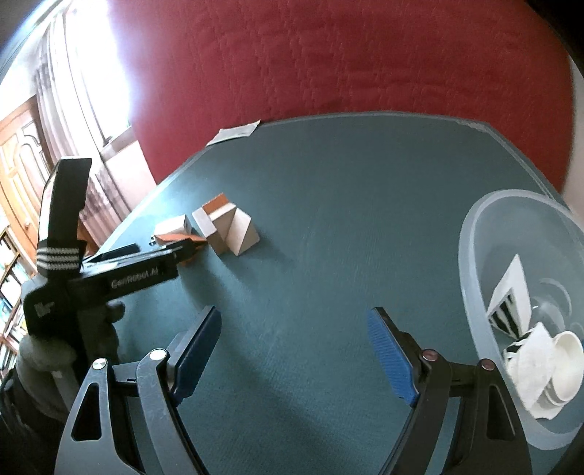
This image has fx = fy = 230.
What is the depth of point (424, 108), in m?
0.406
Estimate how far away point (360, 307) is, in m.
0.142
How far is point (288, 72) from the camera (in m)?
0.445
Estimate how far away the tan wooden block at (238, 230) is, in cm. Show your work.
Physical size ≈ 3.0 cm
Opposite edges: (232, 221), (250, 247)
Size in pixels = √((250 − 232)² + (247 − 221)²) = 32 px
Distance from the camera = focal length × physical size ÷ size in pixels = 230 × 3.0 ÷ 32 = 21.6 cm
